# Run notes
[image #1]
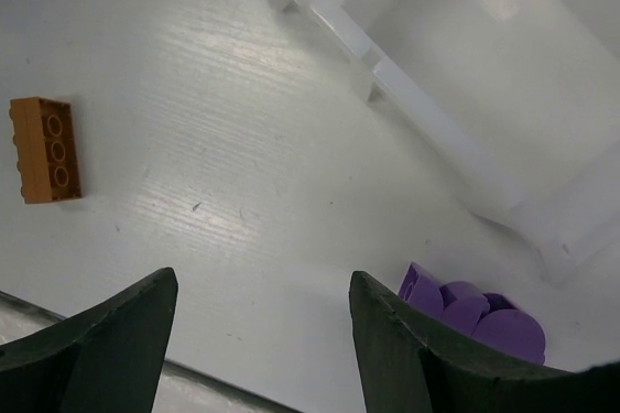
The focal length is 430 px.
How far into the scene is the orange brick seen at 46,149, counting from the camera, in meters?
0.266

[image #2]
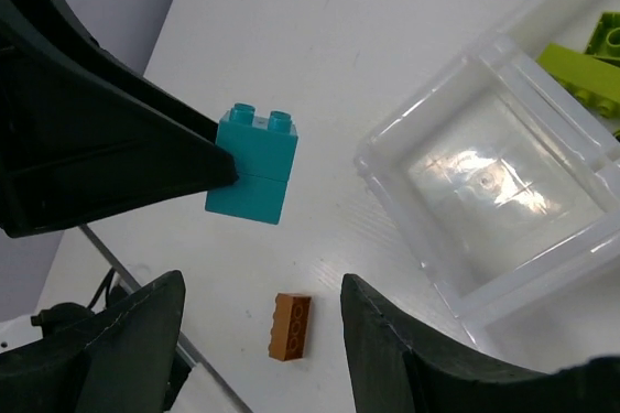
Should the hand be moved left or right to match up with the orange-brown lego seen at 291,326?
right

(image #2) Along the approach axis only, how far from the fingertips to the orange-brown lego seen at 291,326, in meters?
0.114

